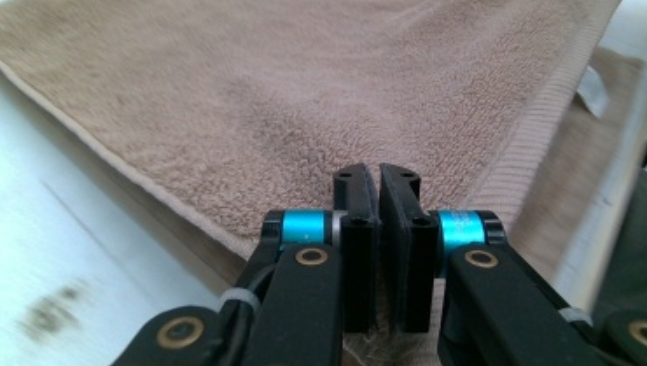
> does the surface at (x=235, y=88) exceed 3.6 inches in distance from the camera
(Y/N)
Y
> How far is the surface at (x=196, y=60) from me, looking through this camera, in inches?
9.7 inches
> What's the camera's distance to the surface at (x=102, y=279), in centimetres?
16.9 centimetres
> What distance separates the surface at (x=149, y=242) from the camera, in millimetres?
181 millimetres
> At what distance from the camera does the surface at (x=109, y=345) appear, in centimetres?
15.2 centimetres
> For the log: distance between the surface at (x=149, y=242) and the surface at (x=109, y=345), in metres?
0.046 metres
